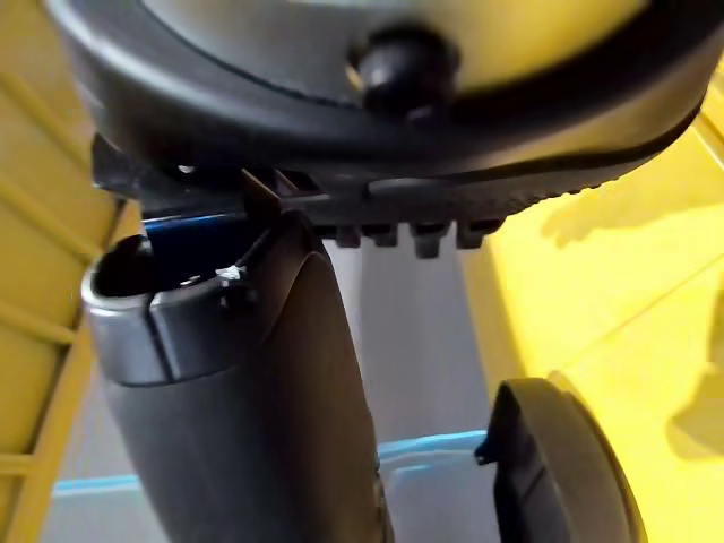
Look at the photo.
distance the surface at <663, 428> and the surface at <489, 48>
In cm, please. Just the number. 17.9
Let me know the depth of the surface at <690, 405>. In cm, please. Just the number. 13.2
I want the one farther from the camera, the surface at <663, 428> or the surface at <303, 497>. surface at <663, 428>
